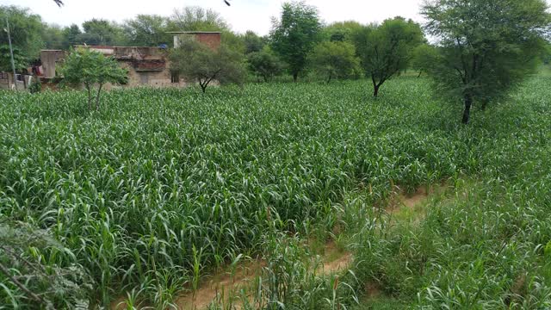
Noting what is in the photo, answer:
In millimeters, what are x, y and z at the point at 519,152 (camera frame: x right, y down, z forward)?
(5953, -52, 8758)

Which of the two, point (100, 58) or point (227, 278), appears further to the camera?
point (100, 58)

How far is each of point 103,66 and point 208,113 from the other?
429 cm

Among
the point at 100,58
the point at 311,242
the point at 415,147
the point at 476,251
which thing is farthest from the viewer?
the point at 100,58

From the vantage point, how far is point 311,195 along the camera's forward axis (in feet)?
21.5

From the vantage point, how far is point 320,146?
8555mm

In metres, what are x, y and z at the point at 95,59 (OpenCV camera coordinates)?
(-6.43, -3.41, 12.86)

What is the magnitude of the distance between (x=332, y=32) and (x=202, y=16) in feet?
77.8

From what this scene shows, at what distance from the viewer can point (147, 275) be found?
164 inches

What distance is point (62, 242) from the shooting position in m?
4.07

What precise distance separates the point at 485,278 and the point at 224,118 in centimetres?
861

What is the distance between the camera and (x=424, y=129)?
37.1ft

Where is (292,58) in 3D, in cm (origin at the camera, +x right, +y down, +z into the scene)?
(146, -835, 3122)

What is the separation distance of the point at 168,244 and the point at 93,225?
101cm

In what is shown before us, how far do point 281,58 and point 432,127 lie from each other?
21509 millimetres

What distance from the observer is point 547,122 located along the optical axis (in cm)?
1220

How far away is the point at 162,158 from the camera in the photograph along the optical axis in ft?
24.5

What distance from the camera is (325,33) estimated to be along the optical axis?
36281 mm

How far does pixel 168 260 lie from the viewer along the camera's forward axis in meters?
4.36

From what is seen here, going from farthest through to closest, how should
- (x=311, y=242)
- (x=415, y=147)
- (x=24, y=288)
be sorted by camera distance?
(x=415, y=147) > (x=311, y=242) > (x=24, y=288)

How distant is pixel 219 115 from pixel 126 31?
48.4 metres

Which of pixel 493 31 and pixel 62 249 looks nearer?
pixel 62 249

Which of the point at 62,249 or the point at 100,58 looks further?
the point at 100,58
